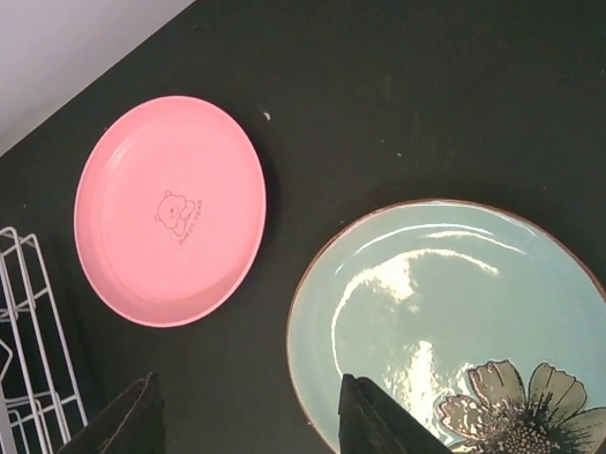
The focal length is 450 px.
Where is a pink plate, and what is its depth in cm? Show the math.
Pixel: (170, 208)
Edge pixels: (169, 97), (169, 326)
Size in the image = 326 - 97 = 229 px
Actual size ≈ 19.8 cm
Distance from the camera = focal length * actual size / size in the image = 450 * 19.8 / 229 = 38.9 cm
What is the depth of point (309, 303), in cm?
33.5
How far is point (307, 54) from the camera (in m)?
0.37
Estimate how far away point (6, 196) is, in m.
0.52
